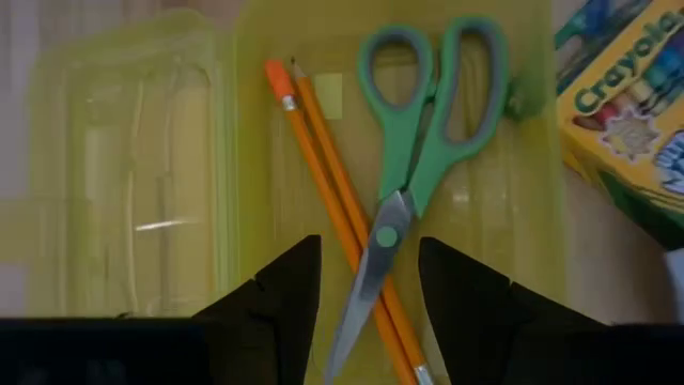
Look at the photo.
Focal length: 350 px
[request] When laying out callouts, which side of the orange pencil at <279, 78>, left or right, is farther from the gripper?
[reply] left
[request] Exchanging the scissors at <407, 188> with the orange pencil at <279, 78>, does the scissors at <407, 188> travel toward the image's left or right side?
[reply] left
